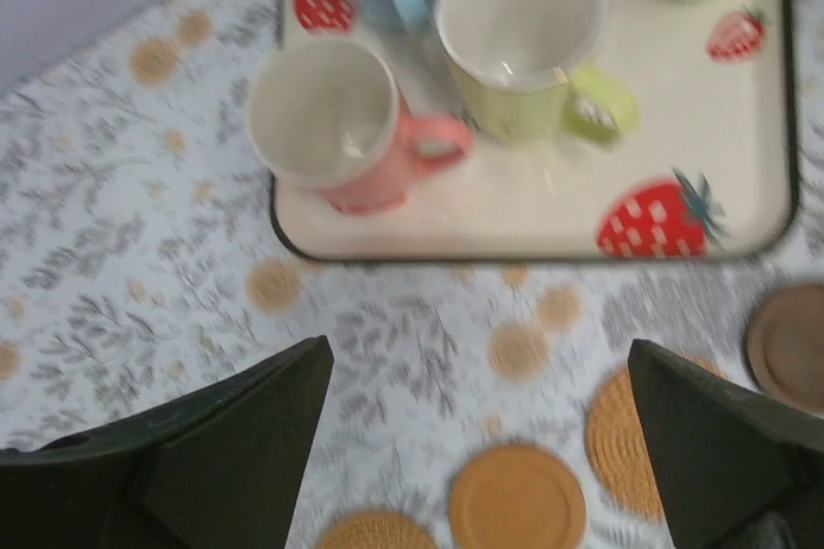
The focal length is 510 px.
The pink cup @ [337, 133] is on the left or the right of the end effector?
Should be left.

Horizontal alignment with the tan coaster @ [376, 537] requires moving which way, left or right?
It's left for the tan coaster @ [376, 537].

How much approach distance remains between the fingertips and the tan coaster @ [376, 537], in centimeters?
Around 0.9 cm forward.

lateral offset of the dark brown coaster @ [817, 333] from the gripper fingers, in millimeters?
217 mm to the right, more or less.

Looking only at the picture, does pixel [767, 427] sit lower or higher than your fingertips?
In the picture, pixel [767, 427] appears lower than the fingertips.

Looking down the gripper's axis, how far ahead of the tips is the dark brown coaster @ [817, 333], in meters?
0.105 m or so.

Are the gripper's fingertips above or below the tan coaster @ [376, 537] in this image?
The gripper's fingertips appear above the tan coaster @ [376, 537] in the image.

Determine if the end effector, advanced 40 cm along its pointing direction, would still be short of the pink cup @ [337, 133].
Nope.

